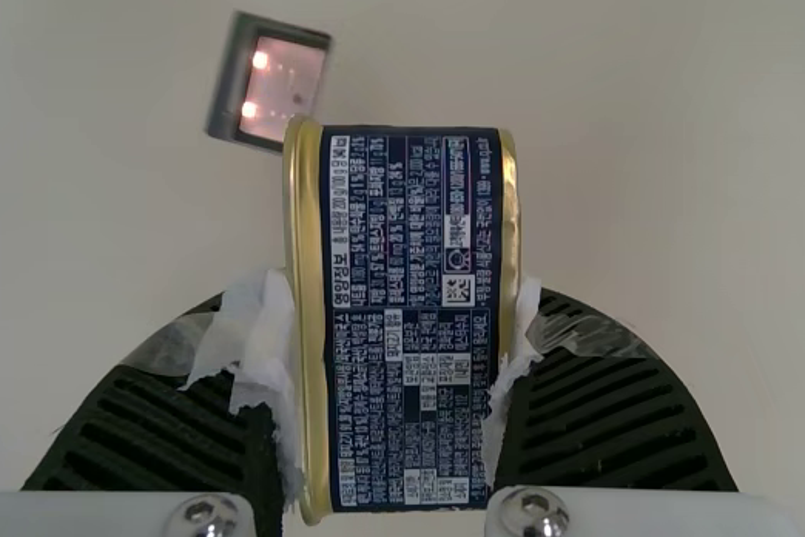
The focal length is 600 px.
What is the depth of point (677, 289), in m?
0.287
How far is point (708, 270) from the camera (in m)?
0.285
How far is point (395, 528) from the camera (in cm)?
30.0
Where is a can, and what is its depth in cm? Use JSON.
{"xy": [403, 216], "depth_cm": 11.7}
